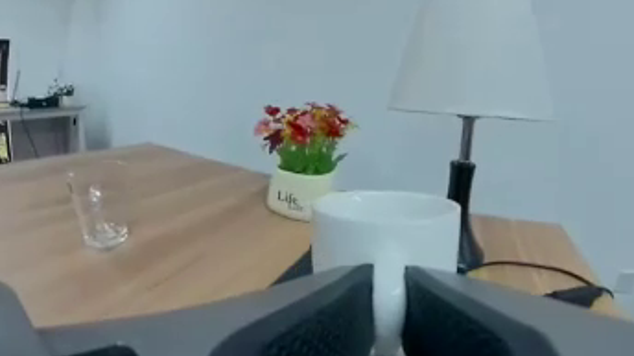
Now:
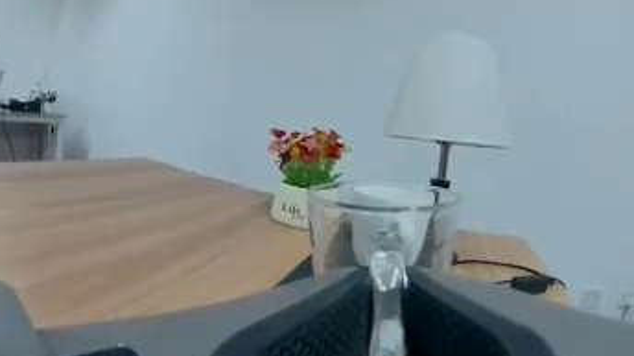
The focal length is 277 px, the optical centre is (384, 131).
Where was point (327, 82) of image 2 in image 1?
[336, 53]
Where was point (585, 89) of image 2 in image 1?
[623, 50]
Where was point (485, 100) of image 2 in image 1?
[514, 59]
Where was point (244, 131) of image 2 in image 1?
[255, 111]
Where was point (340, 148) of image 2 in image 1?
[343, 125]
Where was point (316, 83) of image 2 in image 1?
[325, 55]
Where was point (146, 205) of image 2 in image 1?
[136, 200]
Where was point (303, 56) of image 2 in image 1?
[310, 27]
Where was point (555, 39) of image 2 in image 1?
out of view
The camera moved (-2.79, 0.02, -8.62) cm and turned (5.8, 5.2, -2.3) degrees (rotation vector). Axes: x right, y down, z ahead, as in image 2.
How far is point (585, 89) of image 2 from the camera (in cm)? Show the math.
Match in image 1: (623, 50)
Lens distortion: too large to triangulate
Estimated depth ≈ 88.0 cm
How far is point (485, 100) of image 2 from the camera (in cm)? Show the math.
Match in image 1: (514, 59)
Lens distortion: too large to triangulate
Estimated depth ≈ 38.8 cm
